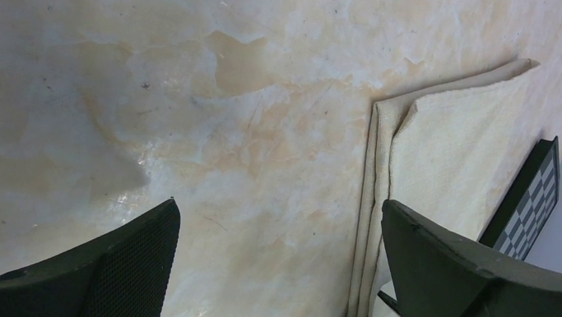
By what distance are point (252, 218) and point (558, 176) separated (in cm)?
67.3

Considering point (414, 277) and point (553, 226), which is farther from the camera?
point (553, 226)

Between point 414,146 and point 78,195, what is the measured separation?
24.2 centimetres

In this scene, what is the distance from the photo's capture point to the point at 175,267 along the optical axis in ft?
0.609

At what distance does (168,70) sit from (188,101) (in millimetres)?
17

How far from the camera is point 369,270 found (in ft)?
1.009

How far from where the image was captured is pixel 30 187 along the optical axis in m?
0.130

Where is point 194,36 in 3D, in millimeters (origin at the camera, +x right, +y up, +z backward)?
(-36, 51, -149)

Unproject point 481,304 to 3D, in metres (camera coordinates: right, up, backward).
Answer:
(0.042, -0.031, -0.074)

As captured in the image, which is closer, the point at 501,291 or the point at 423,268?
the point at 501,291

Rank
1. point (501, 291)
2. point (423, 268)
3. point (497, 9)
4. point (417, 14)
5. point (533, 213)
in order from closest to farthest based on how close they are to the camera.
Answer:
point (501, 291) < point (423, 268) < point (417, 14) < point (497, 9) < point (533, 213)

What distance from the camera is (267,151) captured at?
7.78 inches

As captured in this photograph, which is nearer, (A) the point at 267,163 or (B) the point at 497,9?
(A) the point at 267,163

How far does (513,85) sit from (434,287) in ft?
1.124

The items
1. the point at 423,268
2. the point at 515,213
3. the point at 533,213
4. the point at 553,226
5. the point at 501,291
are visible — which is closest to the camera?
the point at 501,291

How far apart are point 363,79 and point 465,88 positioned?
144 mm

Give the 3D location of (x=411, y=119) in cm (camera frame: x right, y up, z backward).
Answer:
(9.3, 2.8, -25.4)

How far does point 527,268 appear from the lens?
0.255 feet

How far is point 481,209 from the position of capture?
0.484 m

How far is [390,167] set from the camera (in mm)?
276

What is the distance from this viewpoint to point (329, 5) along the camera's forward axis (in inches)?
7.44

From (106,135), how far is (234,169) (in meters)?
0.066

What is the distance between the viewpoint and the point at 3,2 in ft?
0.354
